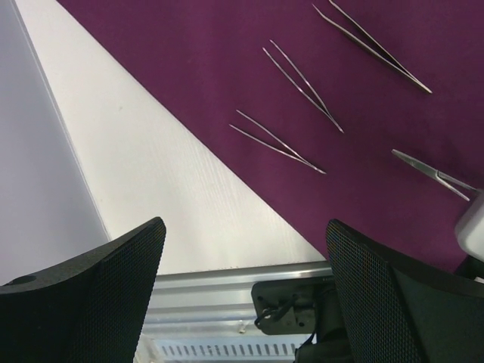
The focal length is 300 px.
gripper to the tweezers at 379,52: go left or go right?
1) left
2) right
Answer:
2) right
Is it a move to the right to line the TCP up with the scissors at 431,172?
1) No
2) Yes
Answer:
2) Yes
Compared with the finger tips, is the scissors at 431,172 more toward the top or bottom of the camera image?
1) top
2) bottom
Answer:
1) top
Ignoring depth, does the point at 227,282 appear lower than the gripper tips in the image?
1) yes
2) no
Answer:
1) yes
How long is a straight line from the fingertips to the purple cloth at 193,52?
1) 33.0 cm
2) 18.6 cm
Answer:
2) 18.6 cm
